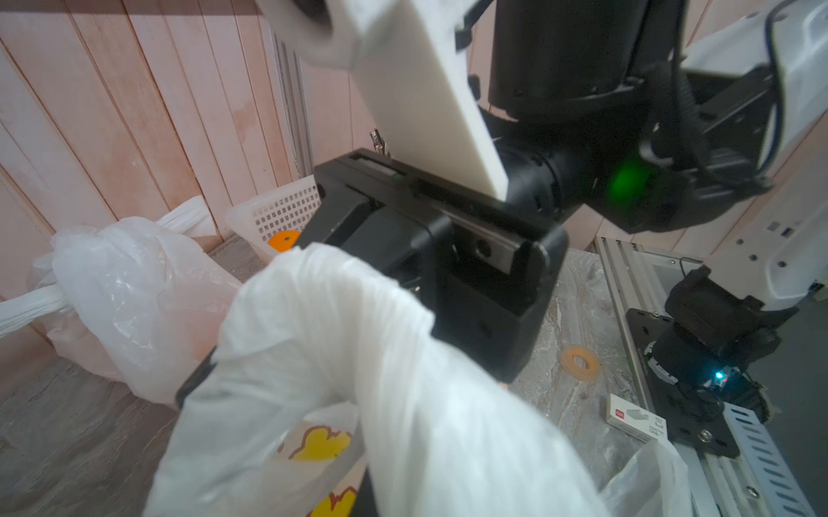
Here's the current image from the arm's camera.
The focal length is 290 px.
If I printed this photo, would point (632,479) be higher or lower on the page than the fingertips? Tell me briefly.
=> In the photo, point (632,479) appears lower than the fingertips.
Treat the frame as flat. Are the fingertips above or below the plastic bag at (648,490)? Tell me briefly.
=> In the frame, the fingertips are above the plastic bag at (648,490).
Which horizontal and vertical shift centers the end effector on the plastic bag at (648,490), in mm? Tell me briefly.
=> I'd say 236 millimetres to the right and 223 millimetres down.
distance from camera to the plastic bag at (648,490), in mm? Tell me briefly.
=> It's 281 millimetres away.
